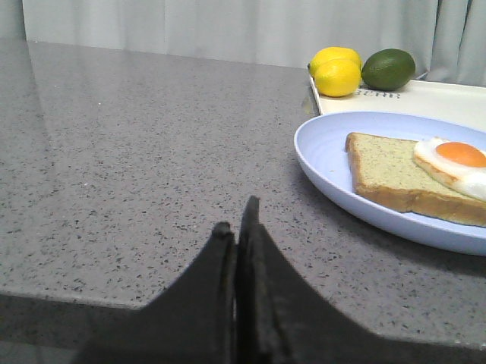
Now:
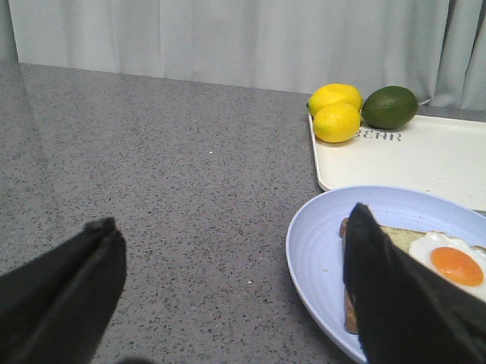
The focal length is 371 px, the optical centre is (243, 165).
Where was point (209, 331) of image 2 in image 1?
[221, 207]
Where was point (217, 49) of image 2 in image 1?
[220, 25]
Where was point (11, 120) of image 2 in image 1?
[20, 75]
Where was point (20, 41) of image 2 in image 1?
[29, 19]
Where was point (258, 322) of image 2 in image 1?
[268, 203]
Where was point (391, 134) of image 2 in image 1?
[390, 94]
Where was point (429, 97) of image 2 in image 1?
[425, 70]
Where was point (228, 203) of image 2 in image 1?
[234, 131]
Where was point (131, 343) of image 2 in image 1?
[144, 212]
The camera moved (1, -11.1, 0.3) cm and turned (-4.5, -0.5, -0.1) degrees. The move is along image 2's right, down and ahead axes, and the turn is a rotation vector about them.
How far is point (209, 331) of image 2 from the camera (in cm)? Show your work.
Match in image 1: (221, 207)
Lens distortion: small
Without the rotation = (221, 207) rotated by (4.5, 0.5, 0.1) degrees = (224, 178)
Parallax in y = 178 - 331 = -153 px
Pixels from centre = 178 - 165 = 13 px
Depth = (focal length · move down - pixels from centre · move ahead) / parallax = (371 · (-11.1) - 13 · 0.3) / (-153) = (-4118.1 - 3.9) / (-153) = -4122 / (-153) = 26.9 cm
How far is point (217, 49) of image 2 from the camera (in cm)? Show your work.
Match in image 1: (220, 25)
Lens distortion: small
Without the rotation = (220, 25) rotated by (4.5, 0.5, 0.1) degrees = (223, -9)
Parallax in y = -9 - 49 = -58 px
Pixels from centre = -9 - 165 = -174 px
Depth = (focal length · move down - pixels from centre · move ahead) / parallax = (371 · (-11.1) - (-174) · 0.3) / (-58) = (-4118.1 - (-52.2)) / (-58) = -4065.9 / (-58) = 70.1 cm
